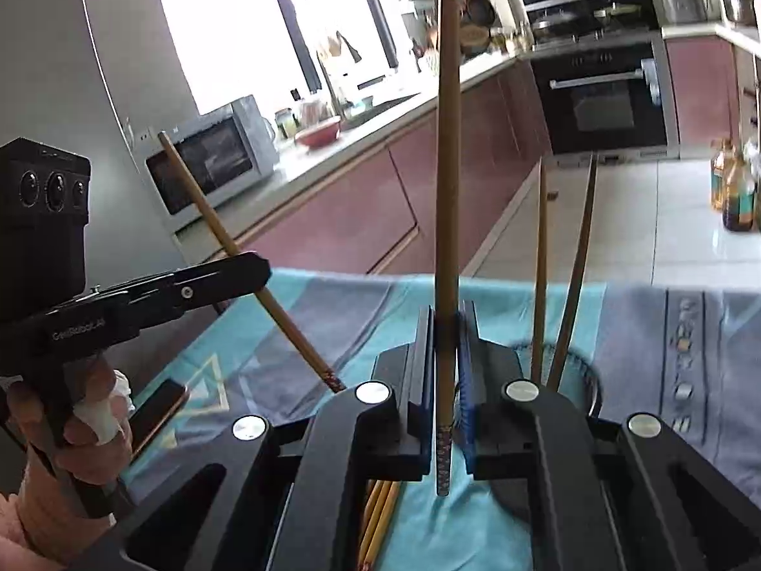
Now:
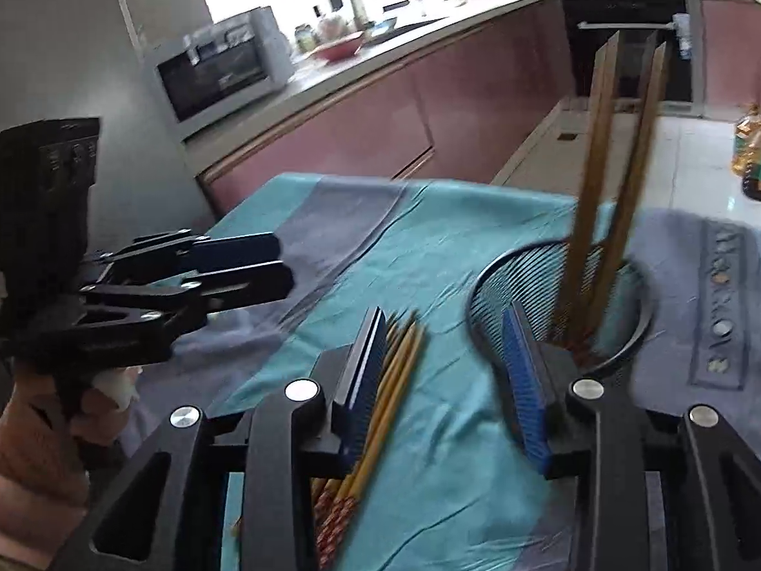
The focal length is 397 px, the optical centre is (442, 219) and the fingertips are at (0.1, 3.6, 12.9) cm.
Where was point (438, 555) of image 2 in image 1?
out of view
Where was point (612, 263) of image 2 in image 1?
[561, 357]
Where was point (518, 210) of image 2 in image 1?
[494, 299]
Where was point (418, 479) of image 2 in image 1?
[422, 545]
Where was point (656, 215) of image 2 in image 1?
[621, 291]
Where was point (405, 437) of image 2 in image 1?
[409, 509]
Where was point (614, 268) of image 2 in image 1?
[562, 360]
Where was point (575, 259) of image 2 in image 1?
[535, 358]
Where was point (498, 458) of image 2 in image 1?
[489, 522]
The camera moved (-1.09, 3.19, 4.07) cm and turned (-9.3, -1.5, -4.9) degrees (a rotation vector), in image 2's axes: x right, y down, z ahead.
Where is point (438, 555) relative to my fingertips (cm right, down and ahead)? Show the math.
Same point in image 1: out of view, so can't triangulate
Depth ≈ 15.6 cm
Right of the camera ≈ -0.2 cm
Down from the camera ≈ 18.0 cm
Offset = (right, down, depth) − fingertips = (-0.2, 18.0, 15.6) − (0.1, 3.6, 12.9) = (-0.3, 14.4, 2.7) cm
Between the fingers? no
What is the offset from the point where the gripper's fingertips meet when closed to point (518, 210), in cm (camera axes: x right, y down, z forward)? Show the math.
Same point in image 1: (494, 299)
Lens distortion: too large to triangulate
Depth ≈ 38.4 cm
Right of the camera = (x − centre x) × depth / focal length = (518 − 442) × 38.4 / 397 = 7.4 cm
Down from the camera = (y − centre y) × depth / focal length = (210 − 219) × 38.4 / 397 = -0.9 cm
Offset = (right, down, depth) − fingertips = (7.4, -0.9, 38.4) − (0.1, 3.6, 12.9) = (7.3, -4.5, 25.5) cm
Between the fingers? no
